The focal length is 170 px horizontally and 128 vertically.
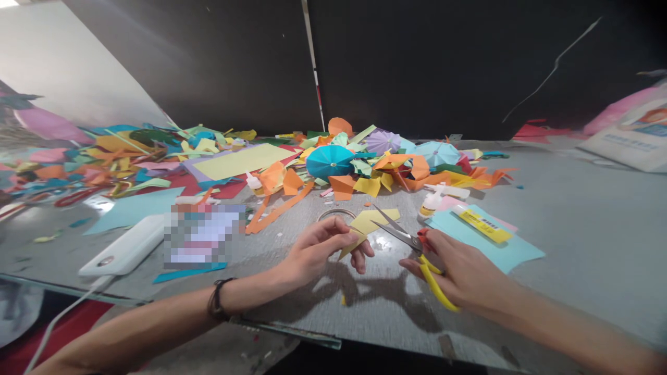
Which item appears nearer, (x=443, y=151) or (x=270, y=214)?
(x=270, y=214)

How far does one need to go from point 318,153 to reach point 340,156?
61 millimetres

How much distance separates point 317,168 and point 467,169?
0.457 meters

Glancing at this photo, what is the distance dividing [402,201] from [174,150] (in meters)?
0.856

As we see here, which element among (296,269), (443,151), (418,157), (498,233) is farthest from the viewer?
(443,151)

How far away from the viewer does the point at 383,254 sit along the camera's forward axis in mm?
300

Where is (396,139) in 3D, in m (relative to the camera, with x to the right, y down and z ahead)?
(0.187, -0.207, 0.573)

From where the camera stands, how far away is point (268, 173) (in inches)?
16.05

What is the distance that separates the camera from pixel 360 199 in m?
0.422

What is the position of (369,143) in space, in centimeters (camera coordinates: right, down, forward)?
(9.1, -18.1, 54.8)

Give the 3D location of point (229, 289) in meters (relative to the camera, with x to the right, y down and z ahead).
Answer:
(-0.134, 0.166, 0.202)

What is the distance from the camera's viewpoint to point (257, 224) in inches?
14.50

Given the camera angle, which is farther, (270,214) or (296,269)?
(270,214)

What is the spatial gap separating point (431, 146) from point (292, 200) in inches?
18.55

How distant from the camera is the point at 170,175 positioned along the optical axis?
559 millimetres

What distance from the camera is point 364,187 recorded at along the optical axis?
43.8 centimetres

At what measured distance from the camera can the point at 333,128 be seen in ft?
2.253

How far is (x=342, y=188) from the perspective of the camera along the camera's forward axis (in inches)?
17.20

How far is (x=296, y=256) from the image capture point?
0.202m

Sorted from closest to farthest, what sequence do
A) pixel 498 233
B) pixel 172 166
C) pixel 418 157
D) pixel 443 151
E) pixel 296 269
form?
pixel 296 269 < pixel 498 233 < pixel 418 157 < pixel 443 151 < pixel 172 166

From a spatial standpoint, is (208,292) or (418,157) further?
(418,157)

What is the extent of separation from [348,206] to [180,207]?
15.80 inches

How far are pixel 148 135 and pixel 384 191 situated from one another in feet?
3.197
